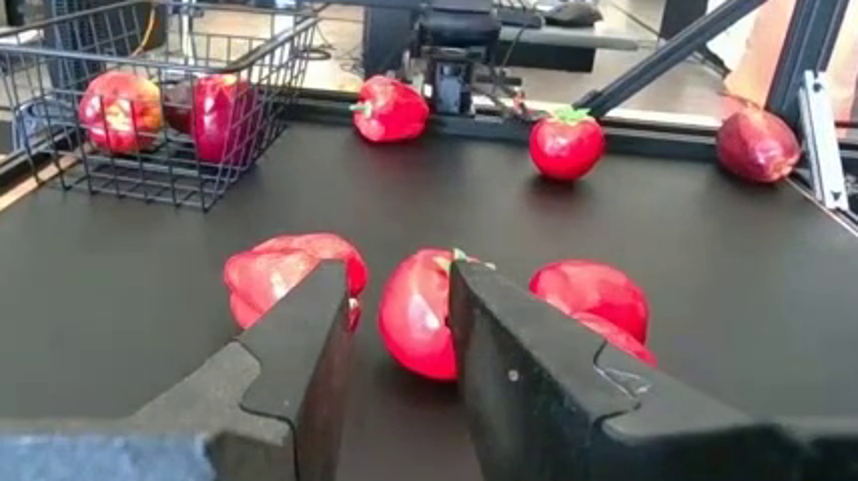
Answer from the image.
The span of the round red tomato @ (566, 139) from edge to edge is 6.9 centimetres.
